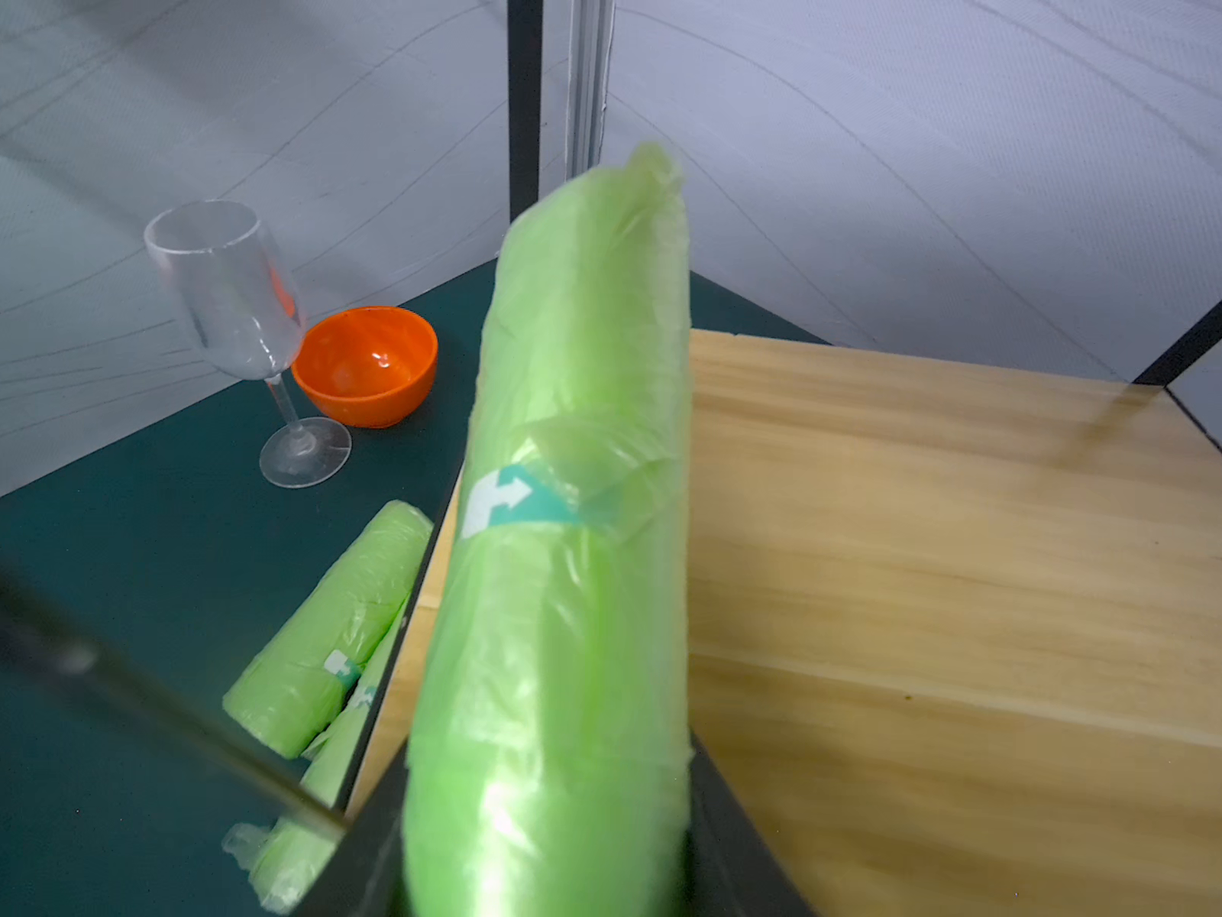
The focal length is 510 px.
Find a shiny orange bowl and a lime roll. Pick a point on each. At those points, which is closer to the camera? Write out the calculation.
Shiny orange bowl: at (366, 365), depth ≈ 47.3 cm
Lime roll: at (576, 476), depth ≈ 7.8 cm
Compare the depths: 7.8 < 47.3
Closer to the camera: lime roll
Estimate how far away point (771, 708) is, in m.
0.142
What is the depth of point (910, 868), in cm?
12.1
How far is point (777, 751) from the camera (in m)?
0.135
